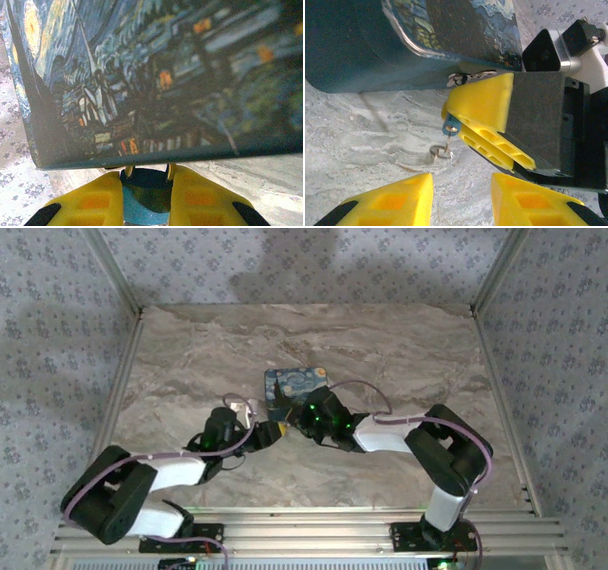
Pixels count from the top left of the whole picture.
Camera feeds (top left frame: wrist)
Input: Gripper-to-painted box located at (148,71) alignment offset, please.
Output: 0.0 in to the right, then 2.3 in up
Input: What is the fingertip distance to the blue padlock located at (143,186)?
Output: 0.5 in
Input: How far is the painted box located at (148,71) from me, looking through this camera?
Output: 2.2 in
